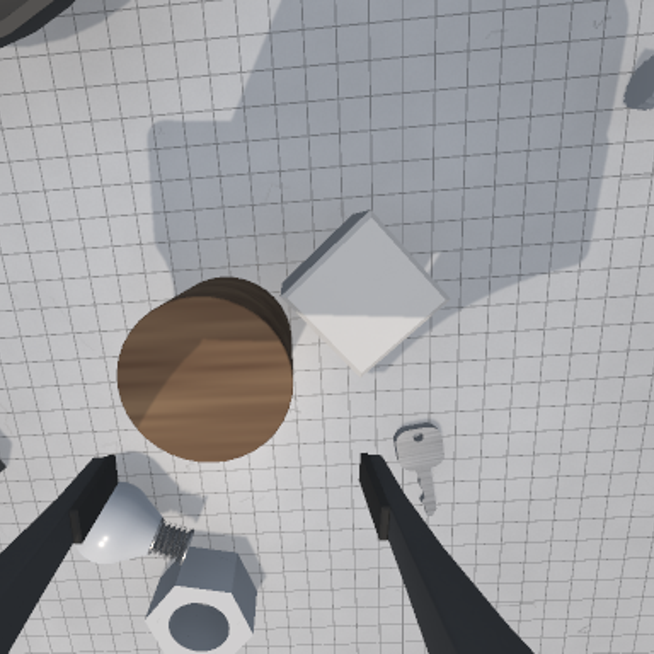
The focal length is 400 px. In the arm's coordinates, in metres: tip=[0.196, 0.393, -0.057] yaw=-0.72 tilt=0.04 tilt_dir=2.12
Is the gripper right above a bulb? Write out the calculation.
Bulb: at (133, 530)
Going straight down, the gripper lands at: (251, 405)
Offset right in the image ≈ -0.042 m
Offset up in the image ≈ -0.040 m
Image right, in the arm's axes = (cos(yaw), sin(yaw)) = (cos(-0.72), sin(-0.72)) = (0.752, -0.659)
Image up, in the arm's axes = (-sin(yaw), cos(yaw)) = (0.659, 0.752)
Move = offset right * image right + offset up * image up = -0.042 * (0.752, -0.659) + (-0.040) * (0.659, 0.752) = (-0.058, -0.002) m
New position = tip + move = (0.196, 0.393) + (-0.058, -0.002) = (0.138, 0.391) m
Length of the move = sqrt((-0.058)^2 + (-0.002)^2) = 0.058 m
Lined up (within 0.02 m)? 0.058 >= 0.02, so no
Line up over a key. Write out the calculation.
Key: at (421, 457)
Going straight down, the gripper lands at: (251, 405)
Offset right in the image ≈ 0.068 m
Offset up in the image ≈ -0.019 m
Image right, in the arm's axes = (cos(yaw), sin(yaw)) = (cos(-0.72), sin(-0.72)) = (0.752, -0.659)
Image up, in the arm's axes = (-sin(yaw), cos(yaw)) = (0.659, 0.752)
Move = offset right * image right + offset up * image up = 0.068 * (0.752, -0.659) + (-0.019) * (0.659, 0.752) = (0.039, -0.059) m
New position = tip + move = (0.196, 0.393) + (0.039, -0.059) = (0.235, 0.334) m
Length of the move = sqrt(0.039^2 + (-0.059)^2) = 0.071 m
Lined up to begin with (within 0.02 m)? 0.071 >= 0.02, so no
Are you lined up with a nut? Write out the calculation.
Nut: at (201, 622)
Going straight down, the gripper lands at: (251, 405)
Offset right in the image ≈ -0.023 m
Offset up in the image ≈ -0.100 m
Image right, in the arm's axes = (cos(yaw), sin(yaw)) = (cos(-0.72), sin(-0.72)) = (0.752, -0.659)
Image up, in the arm's axes = (-sin(yaw), cos(yaw)) = (0.659, 0.752)
Move = offset right * image right + offset up * image up = -0.023 * (0.752, -0.659) + (-0.100) * (0.659, 0.752) = (-0.083, -0.060) m
New position = tip + move = (0.196, 0.393) + (-0.083, -0.060) = (0.113, 0.333) m
Length of the move = sqrt((-0.083)^2 + (-0.060)^2) = 0.102 m
Lined up (within 0.02 m)? 0.102 >= 0.02, so no
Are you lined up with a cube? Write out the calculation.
Cube: at (363, 292)
Going straight down, the gripper lands at: (251, 405)
Offset right in the image ≈ 0.035 m
Offset up in the image ≈ 0.052 m
Image right, in the arm's axes = (cos(yaw), sin(yaw)) = (cos(-0.72), sin(-0.72)) = (0.752, -0.659)
Image up, in the arm's axes = (-sin(yaw), cos(yaw)) = (0.659, 0.752)
Move = offset right * image right + offset up * image up = 0.035 * (0.752, -0.659) + 0.052 * (0.659, 0.752) = (0.061, 0.016) m
New position = tip + move = (0.196, 0.393) + (0.061, 0.016) = (0.257, 0.409) m
Length of the move = sqrt(0.061^2 + 0.016^2) = 0.063 m
Lined up (within 0.02 m)? 0.063 >= 0.02, so no
